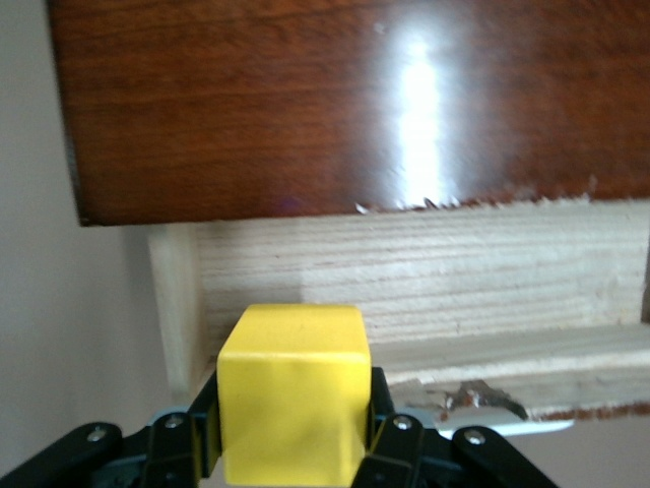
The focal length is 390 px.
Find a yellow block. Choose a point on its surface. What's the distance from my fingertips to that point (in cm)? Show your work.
Where the fingertips would meet: at (301, 388), depth ≈ 16.4 cm
Yellow block: at (295, 361), depth ≈ 12.4 cm
Ahead = object depth - fingertip depth = 12.4 - 16.4 = -4.0 cm
Right of the fingertips ≈ 0.1 cm
Down from the fingertips ≈ -2.3 cm
Total distance = sqrt(ahead^2 + right^2 + down^2) = sqrt((-4.0)^2 + 0.1^2 + (-2.3)^2) = 4.6 cm
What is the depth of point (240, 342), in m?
0.13
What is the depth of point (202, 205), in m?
0.15
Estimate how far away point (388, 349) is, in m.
0.25
